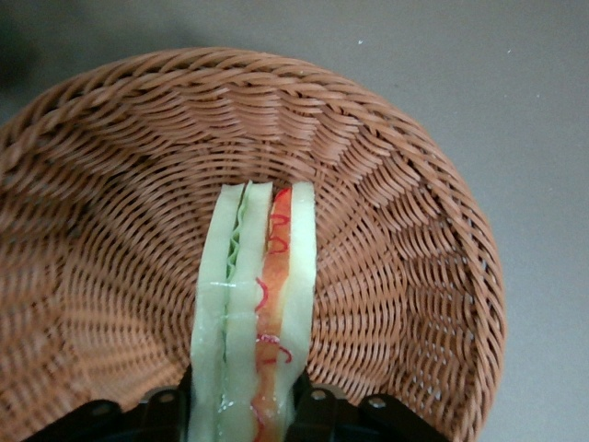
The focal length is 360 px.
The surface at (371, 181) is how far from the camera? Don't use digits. nineteen centimetres
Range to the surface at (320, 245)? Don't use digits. twenty-one centimetres
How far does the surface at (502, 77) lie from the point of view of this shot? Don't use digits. twenty-two centimetres
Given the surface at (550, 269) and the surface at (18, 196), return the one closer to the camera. the surface at (18, 196)
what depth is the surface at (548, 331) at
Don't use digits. twenty-five centimetres
